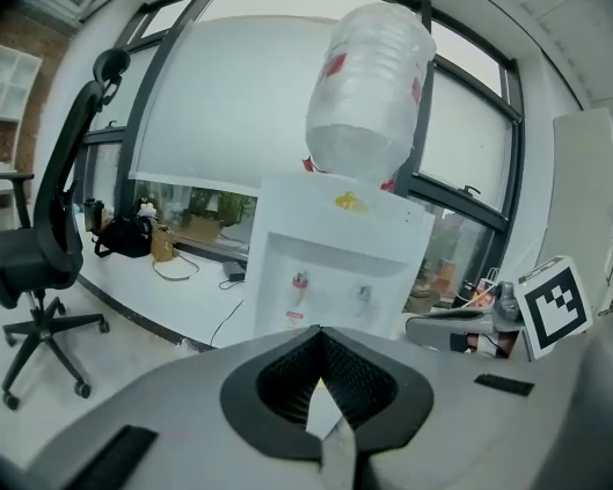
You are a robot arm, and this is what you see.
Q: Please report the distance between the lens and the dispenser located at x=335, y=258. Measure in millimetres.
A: 311 mm
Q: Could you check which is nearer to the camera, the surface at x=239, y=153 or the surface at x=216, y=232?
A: the surface at x=239, y=153
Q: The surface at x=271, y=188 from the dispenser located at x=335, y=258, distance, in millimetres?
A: 163 mm
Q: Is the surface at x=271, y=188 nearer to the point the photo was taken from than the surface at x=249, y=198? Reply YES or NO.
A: YES
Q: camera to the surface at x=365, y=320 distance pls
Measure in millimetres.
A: 336 mm
